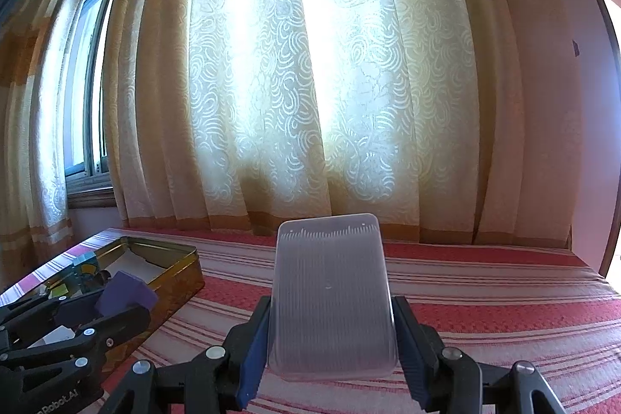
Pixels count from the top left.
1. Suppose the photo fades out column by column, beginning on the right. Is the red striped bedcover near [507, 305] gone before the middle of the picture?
yes
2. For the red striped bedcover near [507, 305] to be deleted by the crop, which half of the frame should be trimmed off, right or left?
right
